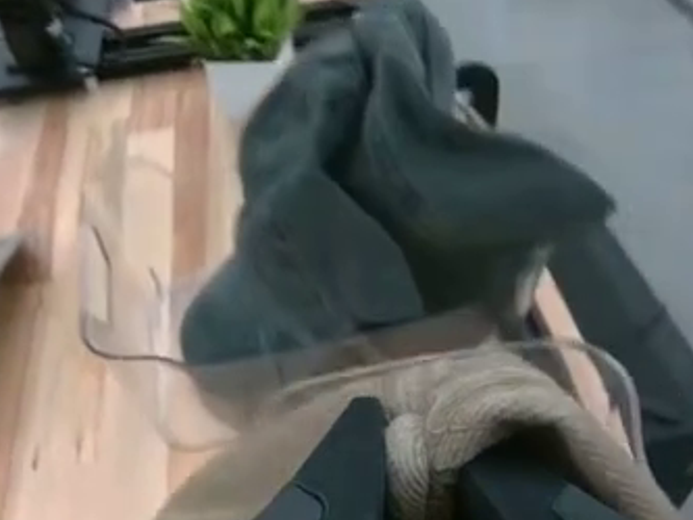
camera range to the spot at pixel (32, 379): 44.7 centimeters
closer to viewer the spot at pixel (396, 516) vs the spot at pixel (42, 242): the spot at pixel (396, 516)
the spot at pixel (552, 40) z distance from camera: 239.6 centimeters
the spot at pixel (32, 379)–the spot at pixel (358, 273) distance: 26.6 centimeters
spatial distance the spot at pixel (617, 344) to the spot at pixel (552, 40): 180.2 centimeters
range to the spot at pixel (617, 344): 86.1 centimeters
